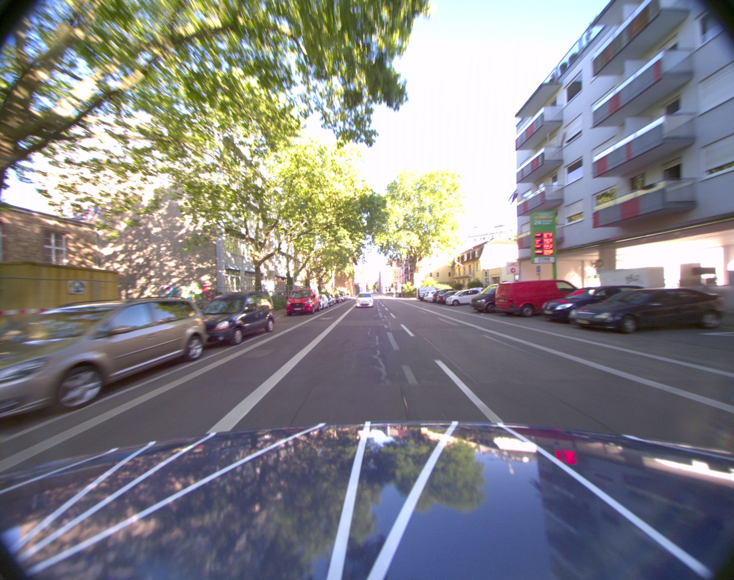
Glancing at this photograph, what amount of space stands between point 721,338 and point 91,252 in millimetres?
37427

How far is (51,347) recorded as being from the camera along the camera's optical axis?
3.92m

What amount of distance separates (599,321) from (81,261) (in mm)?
34226

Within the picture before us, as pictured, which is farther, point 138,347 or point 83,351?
point 138,347

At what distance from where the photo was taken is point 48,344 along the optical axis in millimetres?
4591

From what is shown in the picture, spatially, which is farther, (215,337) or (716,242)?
(716,242)

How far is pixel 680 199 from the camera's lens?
11511mm

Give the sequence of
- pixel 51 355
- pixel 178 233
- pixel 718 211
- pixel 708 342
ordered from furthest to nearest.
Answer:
1. pixel 178 233
2. pixel 718 211
3. pixel 708 342
4. pixel 51 355

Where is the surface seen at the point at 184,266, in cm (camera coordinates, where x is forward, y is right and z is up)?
(2294, -1640, 235)

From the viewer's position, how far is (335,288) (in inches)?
2842

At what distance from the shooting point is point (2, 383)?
321cm

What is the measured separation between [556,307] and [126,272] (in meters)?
32.0

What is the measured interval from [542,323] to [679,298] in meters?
4.20

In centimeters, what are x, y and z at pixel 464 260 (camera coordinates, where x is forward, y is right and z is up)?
(6335, 2372, 805)

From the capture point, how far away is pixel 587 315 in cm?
907

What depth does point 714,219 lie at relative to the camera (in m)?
10.1

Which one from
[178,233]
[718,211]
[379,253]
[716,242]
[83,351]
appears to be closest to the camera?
[83,351]

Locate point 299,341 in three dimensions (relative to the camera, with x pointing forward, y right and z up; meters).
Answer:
(9.20, -2.47, -1.72)

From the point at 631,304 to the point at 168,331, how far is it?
13.8 meters

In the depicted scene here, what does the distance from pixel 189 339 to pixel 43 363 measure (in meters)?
2.78

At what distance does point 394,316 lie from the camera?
1552 cm

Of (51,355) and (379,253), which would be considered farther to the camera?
(379,253)

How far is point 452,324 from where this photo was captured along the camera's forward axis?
464 inches
